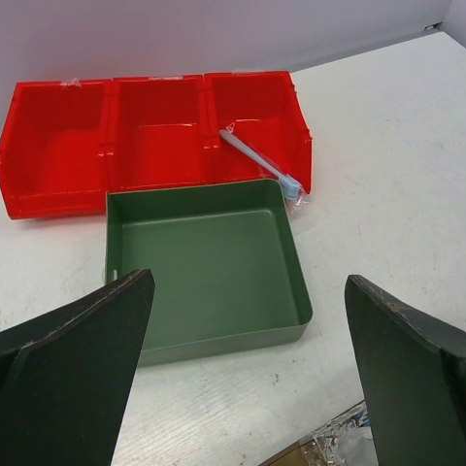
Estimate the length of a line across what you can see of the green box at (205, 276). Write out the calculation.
Physical span ~ 18.9 cm
Edges: (192, 187), (217, 353)
Span in the image = sqrt((217 - 192)**2 + (353 - 187)**2) = 168 px
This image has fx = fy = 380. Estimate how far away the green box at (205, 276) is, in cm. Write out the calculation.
Distance from the camera = focal length * physical span / span in the image = 380 * 18.9 / 168 = 42.7 cm
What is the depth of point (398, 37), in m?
0.78
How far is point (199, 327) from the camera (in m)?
0.41
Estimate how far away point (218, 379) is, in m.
0.39
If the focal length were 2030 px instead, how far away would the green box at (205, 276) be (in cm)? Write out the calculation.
Distance from the camera = focal length * physical span / span in the image = 2030 * 18.9 / 168 = 228.4 cm
